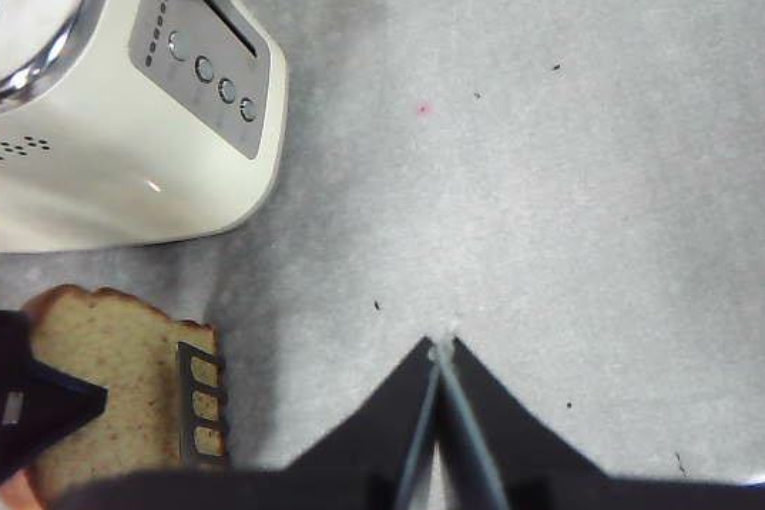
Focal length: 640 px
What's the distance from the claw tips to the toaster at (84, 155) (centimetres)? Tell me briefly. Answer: The gap between the jaw tips and the toaster at (84, 155) is about 24.6 cm.
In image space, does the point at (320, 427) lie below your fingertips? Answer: Yes.
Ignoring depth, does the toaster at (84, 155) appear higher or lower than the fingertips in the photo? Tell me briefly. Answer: In the photo, the toaster at (84, 155) appears higher than the fingertips.
